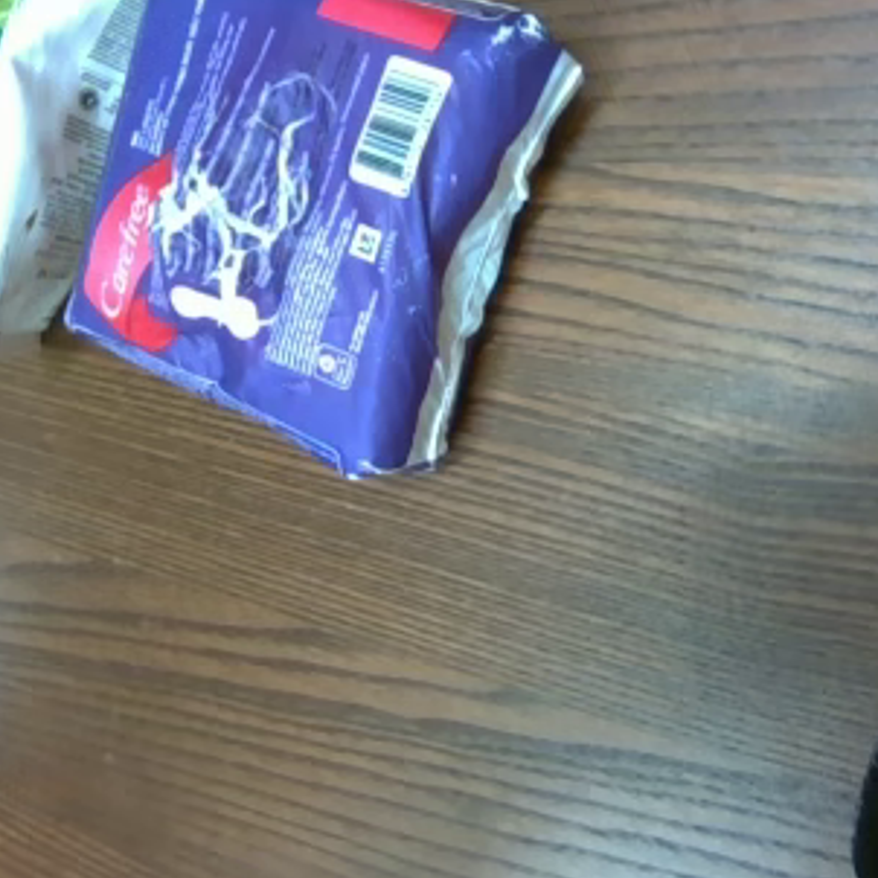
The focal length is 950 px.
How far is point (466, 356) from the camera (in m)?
0.298
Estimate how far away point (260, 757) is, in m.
0.351
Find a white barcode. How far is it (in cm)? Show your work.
Pixel: (393, 129)
Edges: (375, 188), (422, 66)
Size in the image = √((422 − 375)² + (188 − 66)²) = 131 px
Physical size ≈ 3.2 cm
Depth = focal length × physical size / size in the image = 950 × 3.2 / 131 = 23.2 cm
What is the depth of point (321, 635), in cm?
33.3
